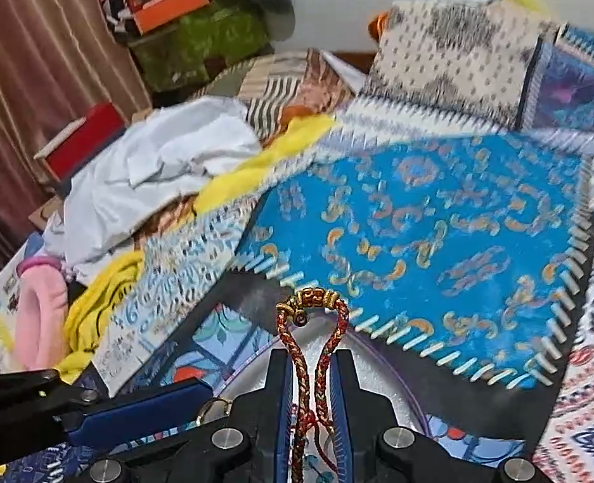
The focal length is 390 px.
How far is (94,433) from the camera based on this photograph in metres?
0.114

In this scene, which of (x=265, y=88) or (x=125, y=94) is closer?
(x=265, y=88)

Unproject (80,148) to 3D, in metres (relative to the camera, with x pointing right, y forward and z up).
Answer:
(-0.625, 0.988, 0.279)

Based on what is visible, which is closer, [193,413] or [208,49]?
[193,413]

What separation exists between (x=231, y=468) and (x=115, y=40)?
183.0 centimetres

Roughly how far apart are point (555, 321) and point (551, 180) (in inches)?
5.54

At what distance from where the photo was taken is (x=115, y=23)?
135.3cm

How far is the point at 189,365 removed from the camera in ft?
0.689

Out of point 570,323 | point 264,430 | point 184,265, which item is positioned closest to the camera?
point 264,430

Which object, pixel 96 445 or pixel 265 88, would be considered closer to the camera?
pixel 96 445

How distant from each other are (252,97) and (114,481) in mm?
1000

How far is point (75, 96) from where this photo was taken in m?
1.432

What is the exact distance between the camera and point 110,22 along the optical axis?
54.25 inches

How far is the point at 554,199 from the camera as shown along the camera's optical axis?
9.23 inches

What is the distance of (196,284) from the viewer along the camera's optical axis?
28.3 centimetres

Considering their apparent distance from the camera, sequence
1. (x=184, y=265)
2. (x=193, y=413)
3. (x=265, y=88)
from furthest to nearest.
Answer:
1. (x=265, y=88)
2. (x=184, y=265)
3. (x=193, y=413)

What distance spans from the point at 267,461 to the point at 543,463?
12.0cm

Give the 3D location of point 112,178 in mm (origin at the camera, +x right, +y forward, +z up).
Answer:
(-365, 710, 129)

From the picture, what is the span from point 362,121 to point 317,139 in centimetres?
6.3

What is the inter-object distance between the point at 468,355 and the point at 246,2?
163.6 centimetres

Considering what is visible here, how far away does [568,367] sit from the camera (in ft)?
0.506

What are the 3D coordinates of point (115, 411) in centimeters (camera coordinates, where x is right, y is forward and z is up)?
(-6.6, 12.1, -6.0)

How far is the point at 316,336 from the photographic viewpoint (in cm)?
18.2
